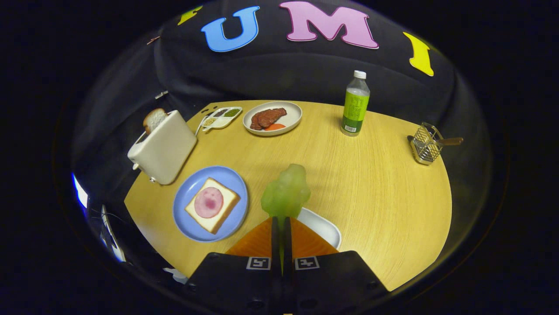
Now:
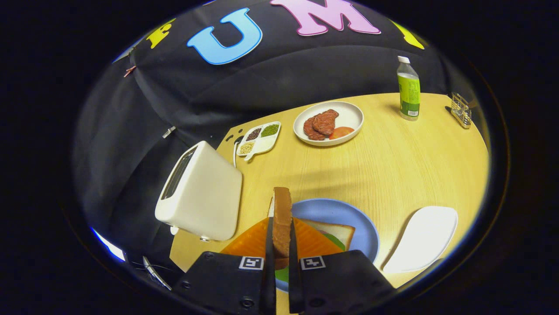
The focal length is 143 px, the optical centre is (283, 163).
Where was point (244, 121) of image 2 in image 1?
[222, 100]
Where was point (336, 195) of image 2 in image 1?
[242, 171]
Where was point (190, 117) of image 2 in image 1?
[182, 86]
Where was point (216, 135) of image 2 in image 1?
[198, 105]
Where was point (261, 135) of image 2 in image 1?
[224, 115]
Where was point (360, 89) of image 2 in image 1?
[325, 97]
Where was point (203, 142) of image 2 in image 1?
[175, 112]
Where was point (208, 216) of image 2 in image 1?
[161, 163]
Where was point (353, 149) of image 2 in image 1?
[274, 143]
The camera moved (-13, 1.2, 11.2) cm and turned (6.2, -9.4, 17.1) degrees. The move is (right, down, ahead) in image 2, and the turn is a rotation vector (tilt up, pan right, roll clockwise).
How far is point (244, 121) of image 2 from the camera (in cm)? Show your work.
Same point in image 1: (222, 100)
Lens distortion: too large to triangulate
Estimated depth ≈ 71.2 cm
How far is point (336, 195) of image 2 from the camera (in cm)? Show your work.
Same point in image 1: (242, 171)
Lens distortion: too large to triangulate
Estimated depth ≈ 24.8 cm
